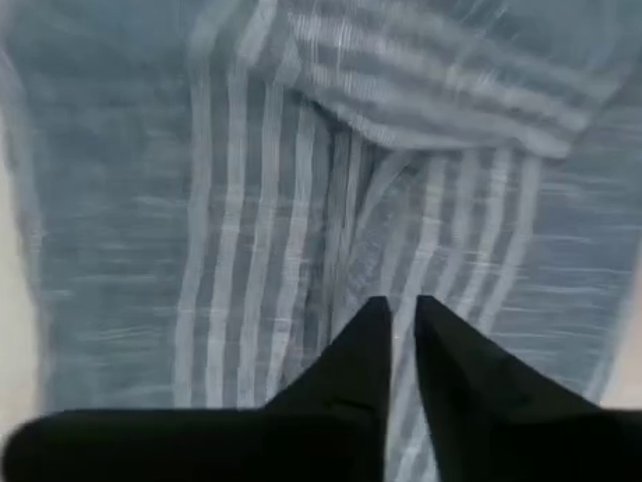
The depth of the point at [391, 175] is 21.5 centimetres.
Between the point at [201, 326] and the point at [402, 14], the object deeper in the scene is the point at [201, 326].
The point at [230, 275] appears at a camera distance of 22.3 centimetres.
